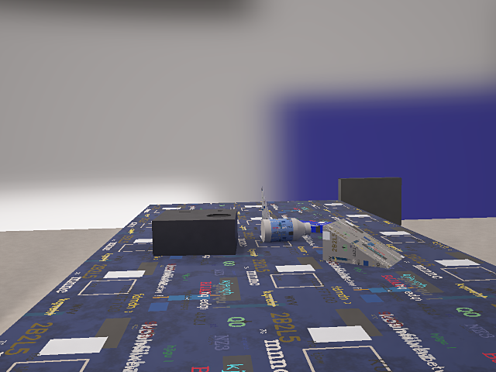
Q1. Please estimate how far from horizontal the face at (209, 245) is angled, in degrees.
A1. 90

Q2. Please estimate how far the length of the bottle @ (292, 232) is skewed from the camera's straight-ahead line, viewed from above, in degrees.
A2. 82

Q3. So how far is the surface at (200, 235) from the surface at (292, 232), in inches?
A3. 9.0

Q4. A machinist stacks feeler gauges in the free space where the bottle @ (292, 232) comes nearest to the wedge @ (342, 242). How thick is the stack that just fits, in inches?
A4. 4.5

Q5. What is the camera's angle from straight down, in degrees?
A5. 85

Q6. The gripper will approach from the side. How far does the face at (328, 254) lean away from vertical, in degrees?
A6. 0

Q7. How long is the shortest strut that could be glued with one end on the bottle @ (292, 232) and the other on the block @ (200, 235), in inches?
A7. 2.2

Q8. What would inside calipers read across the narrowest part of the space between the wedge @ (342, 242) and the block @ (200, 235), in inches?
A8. 7.1

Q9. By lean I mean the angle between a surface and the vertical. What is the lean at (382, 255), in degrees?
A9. 62

